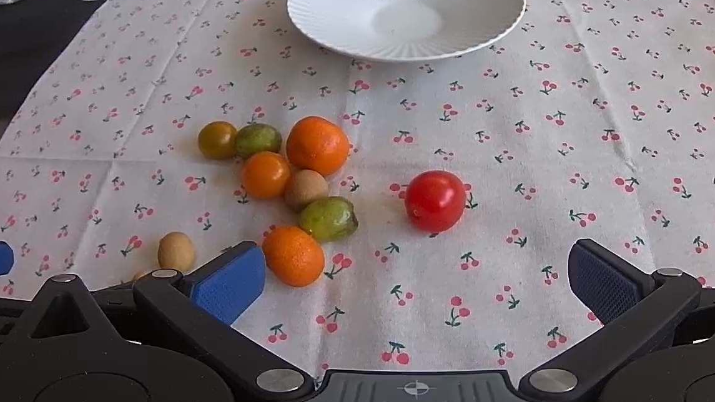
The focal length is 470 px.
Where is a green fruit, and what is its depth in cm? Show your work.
Pixel: (328, 220)
Edges: (320, 199), (333, 240)
Apparent size = sqrt((333 - 320)**2 + (240 - 199)**2) = 43 px
Physical size ~ 2.6 cm
Depth = focal length * physical size / apparent size = 470 * 2.6 / 43 = 28.4 cm
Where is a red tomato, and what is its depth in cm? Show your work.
Pixel: (436, 195)
Edges: (435, 170), (435, 232)
Apparent size = 232 - 170 = 62 px
Physical size ~ 3.7 cm
Depth = focal length * physical size / apparent size = 470 * 3.7 / 62 = 28.0 cm
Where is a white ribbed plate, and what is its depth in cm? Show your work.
Pixel: (408, 0)
Edges: (288, 1), (525, 1)
Apparent size = 525 - 288 = 237 px
Physical size ~ 21.4 cm
Depth = focal length * physical size / apparent size = 470 * 21.4 / 237 = 42.4 cm
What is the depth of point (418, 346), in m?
0.23
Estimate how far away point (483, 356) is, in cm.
22.6
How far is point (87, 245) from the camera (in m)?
0.28
